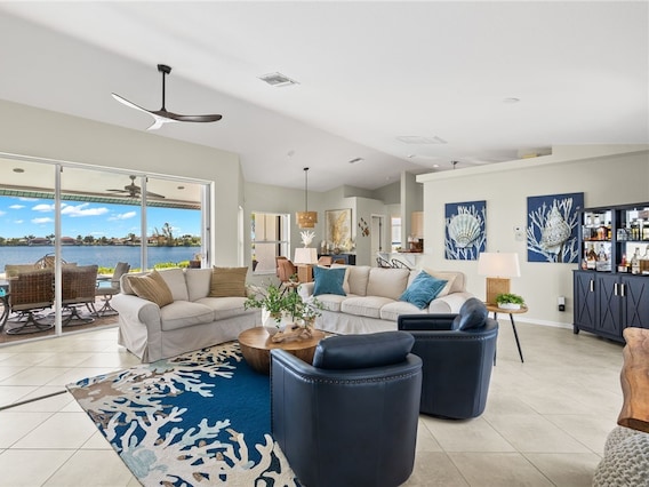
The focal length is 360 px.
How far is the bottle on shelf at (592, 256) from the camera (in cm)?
487.1
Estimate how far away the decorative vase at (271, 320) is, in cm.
379.5
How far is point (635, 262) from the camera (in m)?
4.32
